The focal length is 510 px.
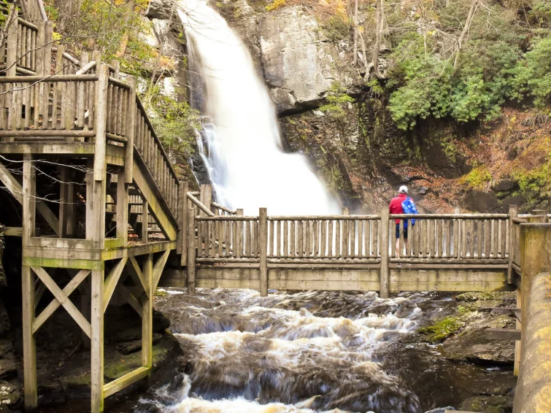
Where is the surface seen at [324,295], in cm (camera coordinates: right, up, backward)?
(147, -267, -1511)

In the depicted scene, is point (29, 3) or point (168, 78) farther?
point (168, 78)

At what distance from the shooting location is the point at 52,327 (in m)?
10.1

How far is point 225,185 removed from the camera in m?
20.2

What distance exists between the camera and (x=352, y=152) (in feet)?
80.0

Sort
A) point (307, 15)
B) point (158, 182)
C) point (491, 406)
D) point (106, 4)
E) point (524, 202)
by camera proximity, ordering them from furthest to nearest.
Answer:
point (307, 15)
point (524, 202)
point (106, 4)
point (158, 182)
point (491, 406)

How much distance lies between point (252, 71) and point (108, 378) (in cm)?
1840

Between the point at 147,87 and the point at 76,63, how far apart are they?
6.69 m

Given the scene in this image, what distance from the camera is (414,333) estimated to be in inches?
464

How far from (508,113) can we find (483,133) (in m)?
1.46

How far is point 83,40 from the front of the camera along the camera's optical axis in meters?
14.4

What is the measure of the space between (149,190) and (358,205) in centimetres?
1581

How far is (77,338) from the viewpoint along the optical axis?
10356 millimetres

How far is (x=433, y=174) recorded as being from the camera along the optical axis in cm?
2451

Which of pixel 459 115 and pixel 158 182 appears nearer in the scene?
pixel 158 182

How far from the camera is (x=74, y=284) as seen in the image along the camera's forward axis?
8.22 m

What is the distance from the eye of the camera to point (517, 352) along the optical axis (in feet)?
25.4

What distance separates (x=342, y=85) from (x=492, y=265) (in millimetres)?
17214

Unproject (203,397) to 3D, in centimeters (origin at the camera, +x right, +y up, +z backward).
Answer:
(-130, -349, -946)

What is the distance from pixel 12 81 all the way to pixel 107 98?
1.58m

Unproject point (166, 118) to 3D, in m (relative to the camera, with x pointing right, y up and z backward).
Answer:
(-3.70, 3.03, -17.98)

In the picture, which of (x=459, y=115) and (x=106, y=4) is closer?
(x=106, y=4)

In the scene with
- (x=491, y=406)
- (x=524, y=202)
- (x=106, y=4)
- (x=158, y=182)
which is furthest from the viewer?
(x=524, y=202)
